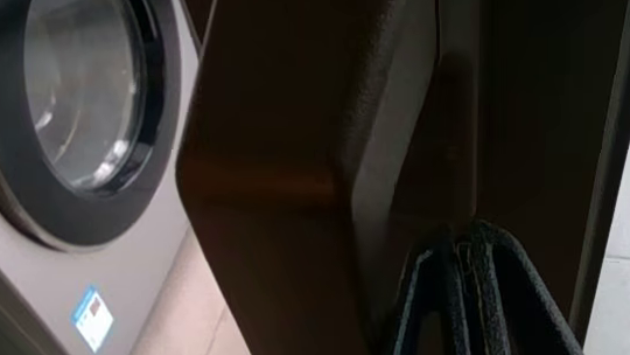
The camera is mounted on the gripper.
Is it pixel (97,144) or pixel (27,8) that's closer to the camera?

Pixel (27,8).

What is the depth value of pixel (29,221)? Report lengths in centimeters.

98.3cm.

Looking at this photo, what's the depth of pixel (83,46)? Report lengths in centimeters.

111.2cm.

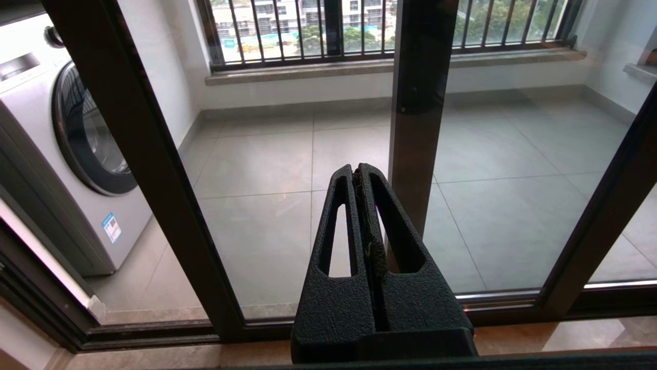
Is it pixel (62,243) or pixel (480,172) that's closer to the camera?

Pixel (480,172).

What is the depth value of pixel (64,218)? Report lengths in centimeters.

107.9cm.

Looking at this photo, what's the depth of pixel (487,87)? Report lengths in centimeters.

49.0cm.

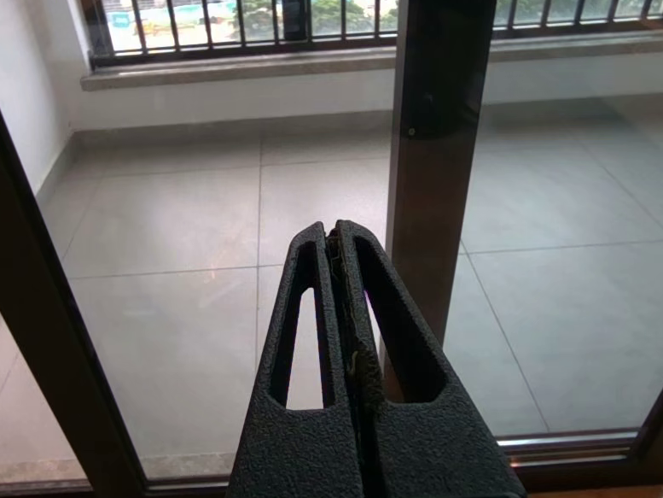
Is it pixel (46,481) or pixel (497,150) that's closer to the camera?

Pixel (497,150).

What is the depth value of pixel (29,436)? Report lengths in centimeters.

110.3cm.

Looking at this photo, what's the depth of pixel (136,482)? Report lengths in centimeters.

87.3cm.

